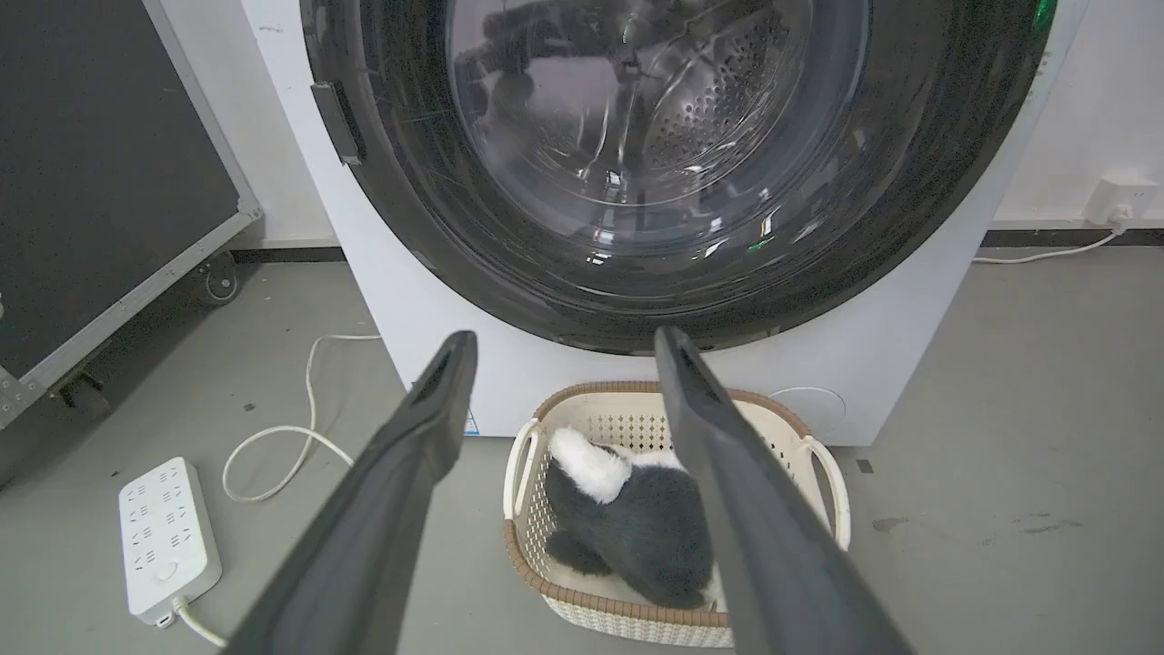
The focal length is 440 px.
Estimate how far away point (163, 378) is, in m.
0.851
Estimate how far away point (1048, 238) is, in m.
0.883
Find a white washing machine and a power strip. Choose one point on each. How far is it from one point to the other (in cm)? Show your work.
White washing machine: pixel (607, 169), depth ≈ 40.8 cm
Power strip: pixel (167, 539), depth ≈ 54.7 cm
Difference in the image plane ≈ 70.4 cm
Depth difference = 54.7 - 40.8 = 13.9 cm
Straight-line distance = sqrt(difference in the image plane^2 + depth difference^2) = sqrt(70.4^2 + 13.9^2) = 71.8 cm
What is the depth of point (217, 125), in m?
0.932
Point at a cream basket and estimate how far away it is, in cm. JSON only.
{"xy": [612, 410], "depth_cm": 53.1}
